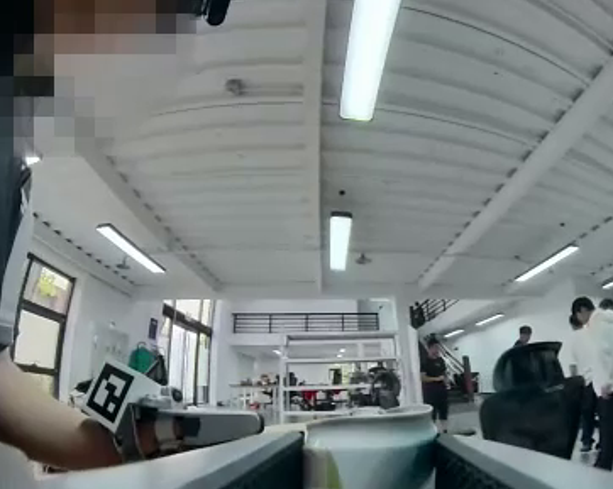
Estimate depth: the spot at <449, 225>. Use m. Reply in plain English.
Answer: Maybe 2.89 m.
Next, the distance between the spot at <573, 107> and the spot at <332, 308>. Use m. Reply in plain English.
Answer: Roughly 5.18 m in a straight line.
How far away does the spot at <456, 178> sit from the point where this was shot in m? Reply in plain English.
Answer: That's 2.22 m.
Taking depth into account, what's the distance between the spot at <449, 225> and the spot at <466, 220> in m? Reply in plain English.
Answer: Roughly 0.22 m in a straight line.
